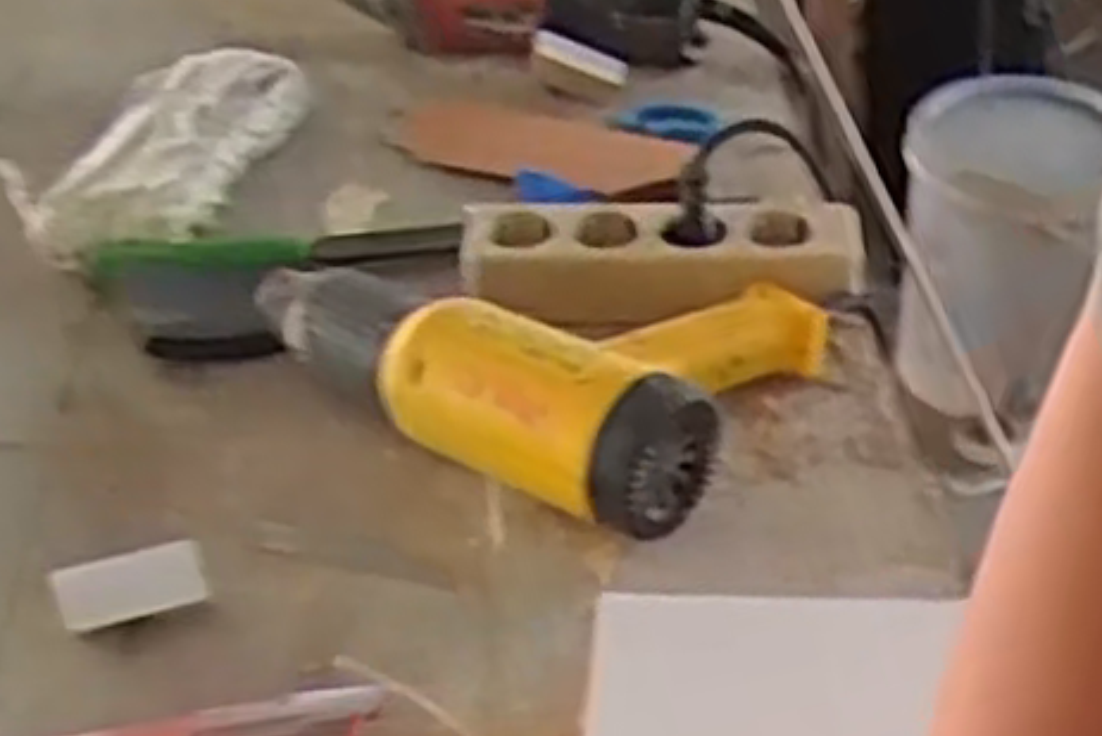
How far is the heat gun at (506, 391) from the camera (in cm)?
74.3
